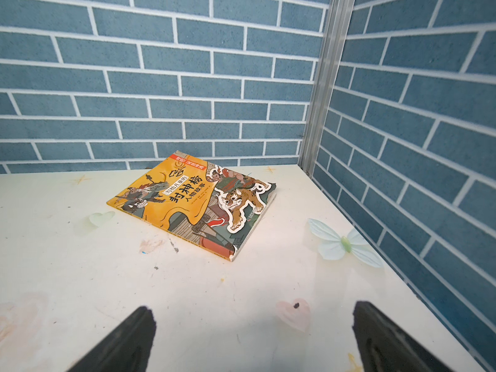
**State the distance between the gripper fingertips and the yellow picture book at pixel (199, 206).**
approximately 26 cm

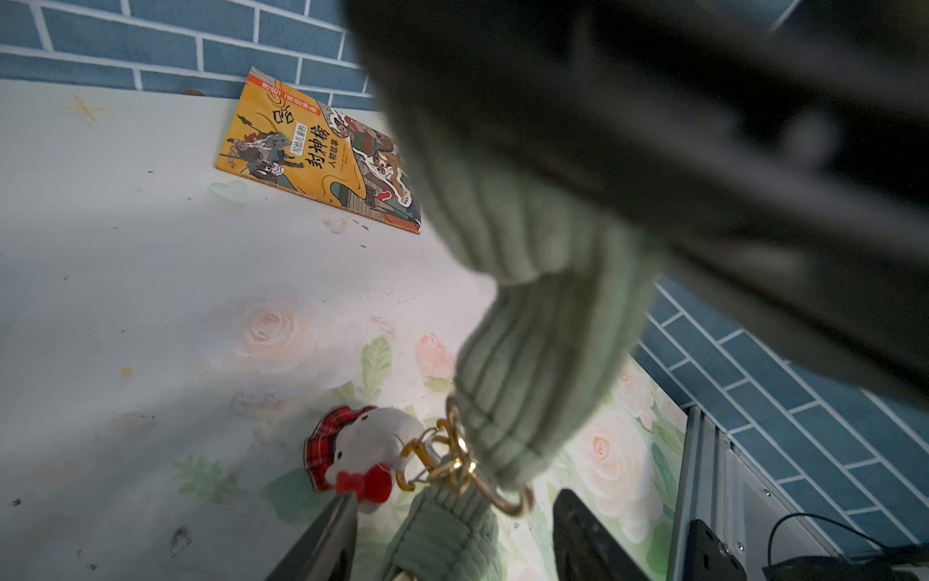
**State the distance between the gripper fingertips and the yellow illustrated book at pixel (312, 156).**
approximately 40 cm

